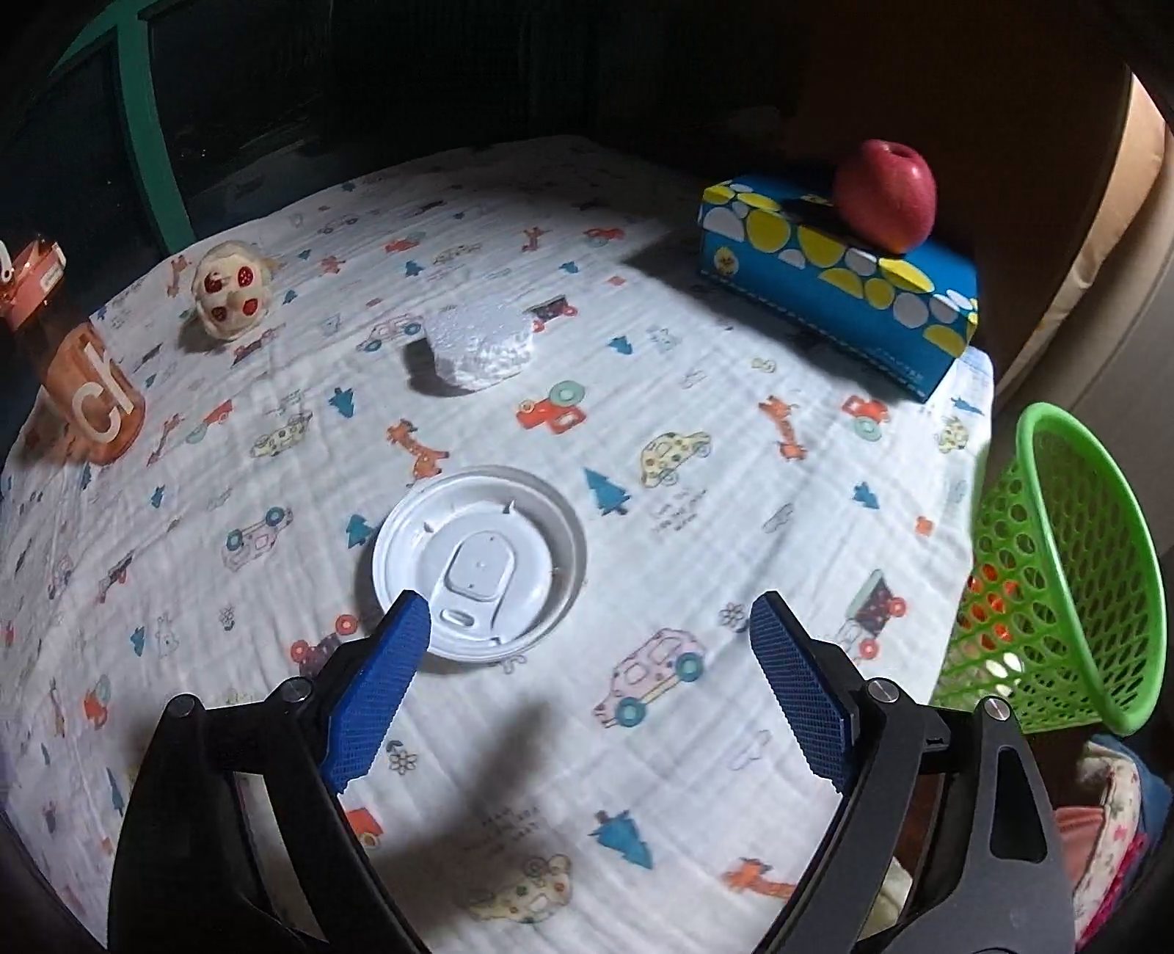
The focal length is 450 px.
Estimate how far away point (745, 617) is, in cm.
19.0
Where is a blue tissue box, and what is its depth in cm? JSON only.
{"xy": [776, 243], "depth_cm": 27.5}
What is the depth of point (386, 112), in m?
0.424
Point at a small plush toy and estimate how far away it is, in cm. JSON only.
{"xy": [234, 276], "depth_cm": 26.2}
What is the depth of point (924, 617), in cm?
18.2
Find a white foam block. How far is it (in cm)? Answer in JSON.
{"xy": [483, 346], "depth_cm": 25.1}
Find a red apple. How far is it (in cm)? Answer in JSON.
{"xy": [886, 194], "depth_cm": 20.3}
